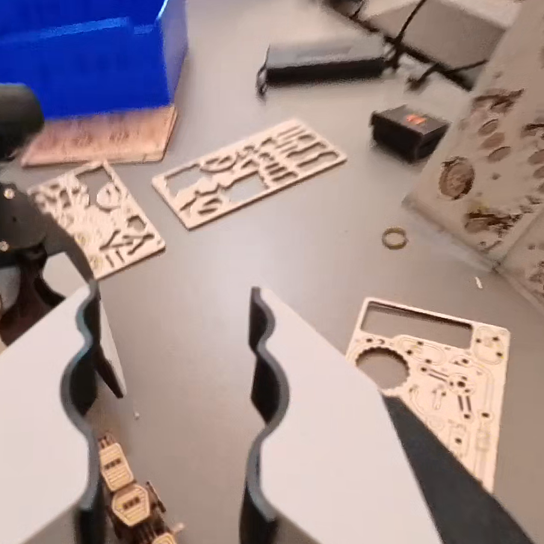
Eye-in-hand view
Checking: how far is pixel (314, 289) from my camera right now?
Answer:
0.381 m
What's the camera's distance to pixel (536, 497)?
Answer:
0.272 m
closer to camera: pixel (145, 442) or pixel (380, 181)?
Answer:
pixel (145, 442)
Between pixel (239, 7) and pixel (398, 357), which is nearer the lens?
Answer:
pixel (398, 357)
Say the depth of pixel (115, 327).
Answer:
0.357 m
